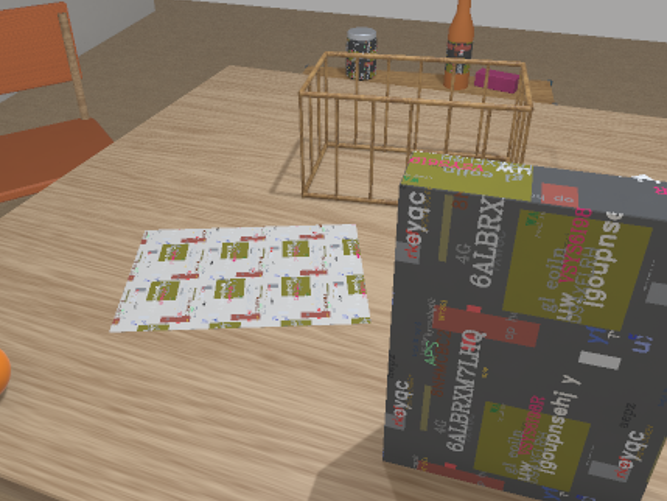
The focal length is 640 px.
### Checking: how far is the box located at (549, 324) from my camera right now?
452 millimetres

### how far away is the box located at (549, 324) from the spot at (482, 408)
102 millimetres

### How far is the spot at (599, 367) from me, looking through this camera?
461 millimetres

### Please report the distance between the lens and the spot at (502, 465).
545 millimetres

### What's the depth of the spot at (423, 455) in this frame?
566 millimetres

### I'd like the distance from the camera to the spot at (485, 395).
507 millimetres

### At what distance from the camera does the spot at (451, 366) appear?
500 millimetres

